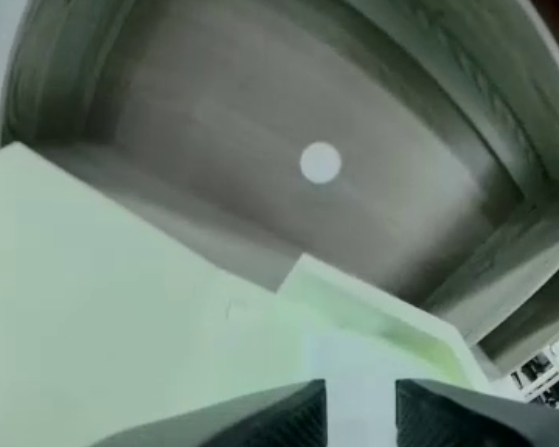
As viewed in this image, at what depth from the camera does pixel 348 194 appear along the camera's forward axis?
12.21 inches

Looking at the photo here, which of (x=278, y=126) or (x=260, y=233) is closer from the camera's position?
(x=278, y=126)

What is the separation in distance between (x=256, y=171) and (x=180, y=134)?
0.352ft

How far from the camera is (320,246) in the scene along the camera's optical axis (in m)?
0.347

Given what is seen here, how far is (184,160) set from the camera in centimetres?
31.7

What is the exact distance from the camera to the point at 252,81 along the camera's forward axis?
0.879 ft

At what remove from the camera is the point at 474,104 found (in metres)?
0.219

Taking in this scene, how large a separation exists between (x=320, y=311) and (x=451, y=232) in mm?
262

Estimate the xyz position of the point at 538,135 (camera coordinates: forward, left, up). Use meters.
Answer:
(0.183, -0.316, 0.141)

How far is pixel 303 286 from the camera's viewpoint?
0.207 m

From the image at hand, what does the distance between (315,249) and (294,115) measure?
18.5 cm

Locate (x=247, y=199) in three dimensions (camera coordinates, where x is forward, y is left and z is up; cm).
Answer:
(32.9, 4.2, 3.2)

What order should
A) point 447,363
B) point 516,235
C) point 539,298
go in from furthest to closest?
point 539,298 > point 516,235 > point 447,363

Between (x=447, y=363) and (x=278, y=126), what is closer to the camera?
(x=447, y=363)

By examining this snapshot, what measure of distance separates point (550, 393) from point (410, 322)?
363.9 centimetres

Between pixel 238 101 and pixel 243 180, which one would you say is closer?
pixel 238 101

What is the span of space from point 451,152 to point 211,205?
13.02 inches

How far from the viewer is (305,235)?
34.3 cm

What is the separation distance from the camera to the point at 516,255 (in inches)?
8.98

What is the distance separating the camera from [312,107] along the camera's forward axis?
271mm

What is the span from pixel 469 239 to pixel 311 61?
354 mm

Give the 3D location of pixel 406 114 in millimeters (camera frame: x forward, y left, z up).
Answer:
(252, -143, 142)

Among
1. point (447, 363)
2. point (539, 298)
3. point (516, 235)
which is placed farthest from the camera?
point (539, 298)
